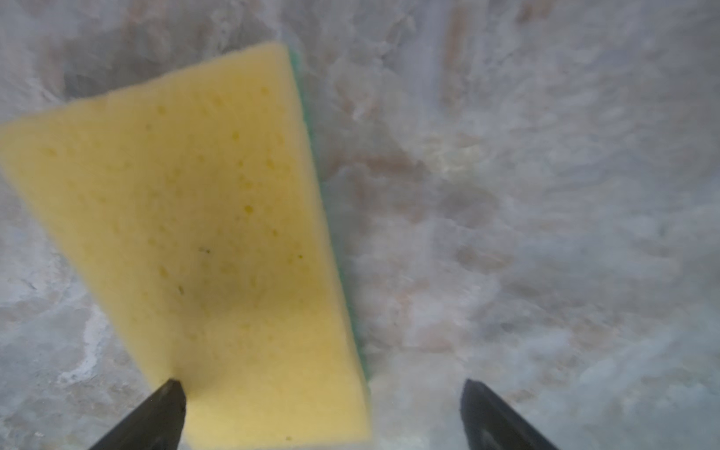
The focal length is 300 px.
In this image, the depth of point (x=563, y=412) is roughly 13 centimetres.
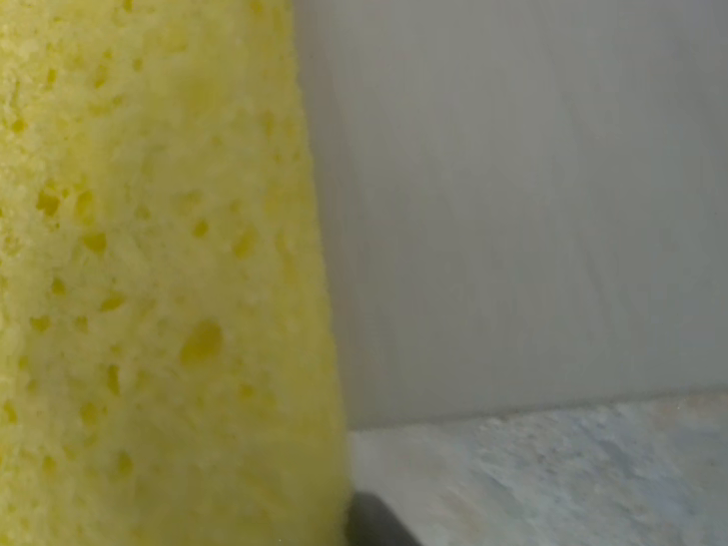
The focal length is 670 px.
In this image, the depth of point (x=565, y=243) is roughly 11 centimetres.
